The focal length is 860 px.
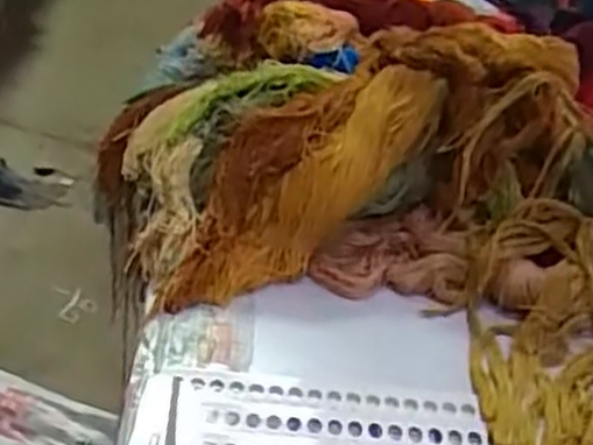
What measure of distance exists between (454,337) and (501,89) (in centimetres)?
21.4

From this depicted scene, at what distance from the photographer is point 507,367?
0.642 metres

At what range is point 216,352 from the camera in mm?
626

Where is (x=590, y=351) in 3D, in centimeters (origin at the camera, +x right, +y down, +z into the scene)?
(22.8, 10.0, 67.4)

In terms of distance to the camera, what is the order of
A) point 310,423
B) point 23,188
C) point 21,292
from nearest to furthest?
1. point 310,423
2. point 21,292
3. point 23,188

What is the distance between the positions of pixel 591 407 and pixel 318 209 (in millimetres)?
258

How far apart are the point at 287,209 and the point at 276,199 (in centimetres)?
1.6

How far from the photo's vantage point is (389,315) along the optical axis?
69.9 centimetres

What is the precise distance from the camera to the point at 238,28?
96.1cm

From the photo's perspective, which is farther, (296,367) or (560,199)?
(560,199)

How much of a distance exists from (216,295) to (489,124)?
0.264 meters

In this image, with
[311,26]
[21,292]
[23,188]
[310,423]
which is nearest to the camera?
[310,423]

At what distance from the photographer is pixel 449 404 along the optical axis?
0.604 m

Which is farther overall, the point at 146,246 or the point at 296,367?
the point at 146,246

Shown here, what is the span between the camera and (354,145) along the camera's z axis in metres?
0.748

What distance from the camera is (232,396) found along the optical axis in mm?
582

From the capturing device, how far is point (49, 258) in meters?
1.733

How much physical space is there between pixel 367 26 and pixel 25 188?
1.105 metres

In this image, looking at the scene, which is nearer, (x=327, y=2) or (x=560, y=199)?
(x=560, y=199)

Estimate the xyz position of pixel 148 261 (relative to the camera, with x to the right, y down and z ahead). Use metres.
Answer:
(-0.121, 0.032, 0.706)

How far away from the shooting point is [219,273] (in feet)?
2.209

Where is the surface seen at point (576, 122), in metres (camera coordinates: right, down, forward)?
(0.232, -0.083, 0.712)

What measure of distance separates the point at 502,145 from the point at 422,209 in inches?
3.57
